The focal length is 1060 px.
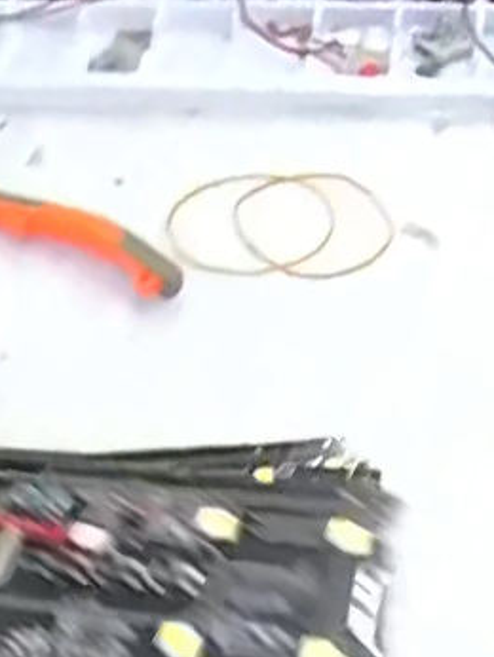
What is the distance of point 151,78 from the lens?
1.650ft

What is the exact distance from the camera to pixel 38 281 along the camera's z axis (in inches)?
16.76

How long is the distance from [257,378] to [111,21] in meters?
0.224

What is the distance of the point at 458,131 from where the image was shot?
47.4 centimetres

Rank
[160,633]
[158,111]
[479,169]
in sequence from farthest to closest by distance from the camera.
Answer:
1. [158,111]
2. [479,169]
3. [160,633]

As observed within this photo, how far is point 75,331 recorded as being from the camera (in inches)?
16.35

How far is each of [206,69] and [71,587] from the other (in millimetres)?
362

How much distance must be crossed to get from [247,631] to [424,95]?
357 mm

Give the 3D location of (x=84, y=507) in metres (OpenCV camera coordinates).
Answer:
(-0.031, 0.034, 0.201)

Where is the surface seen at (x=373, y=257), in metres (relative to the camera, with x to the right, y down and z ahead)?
(0.052, -0.029, 0.432)

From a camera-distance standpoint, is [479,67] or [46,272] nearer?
[46,272]

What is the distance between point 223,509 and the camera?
19.5 cm

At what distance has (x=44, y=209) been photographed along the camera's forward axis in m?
0.440

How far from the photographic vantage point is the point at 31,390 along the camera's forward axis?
403 millimetres

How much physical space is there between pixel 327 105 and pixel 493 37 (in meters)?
0.087

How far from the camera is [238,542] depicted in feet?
0.621

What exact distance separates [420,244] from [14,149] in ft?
0.628

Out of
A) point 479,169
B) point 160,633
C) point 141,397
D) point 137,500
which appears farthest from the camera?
point 479,169

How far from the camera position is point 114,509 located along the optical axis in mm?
199

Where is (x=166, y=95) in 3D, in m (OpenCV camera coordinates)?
(-0.038, -0.109, 0.497)

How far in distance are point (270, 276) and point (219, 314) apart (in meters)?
0.026

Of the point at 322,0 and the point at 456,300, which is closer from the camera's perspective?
the point at 456,300

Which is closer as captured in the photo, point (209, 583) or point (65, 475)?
point (209, 583)
